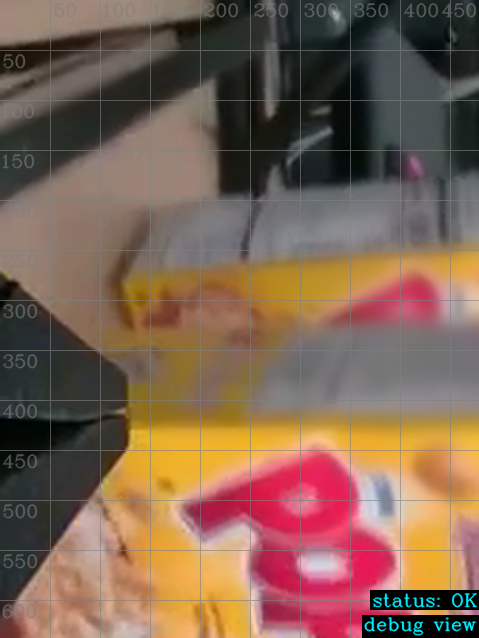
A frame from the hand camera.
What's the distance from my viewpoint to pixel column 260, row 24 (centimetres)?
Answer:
28.5
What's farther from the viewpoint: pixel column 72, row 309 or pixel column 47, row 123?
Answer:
pixel column 72, row 309
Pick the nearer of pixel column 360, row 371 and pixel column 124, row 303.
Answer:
pixel column 360, row 371
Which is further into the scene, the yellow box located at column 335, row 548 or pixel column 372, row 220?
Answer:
pixel column 372, row 220
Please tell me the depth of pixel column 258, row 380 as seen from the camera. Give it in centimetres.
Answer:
16.6
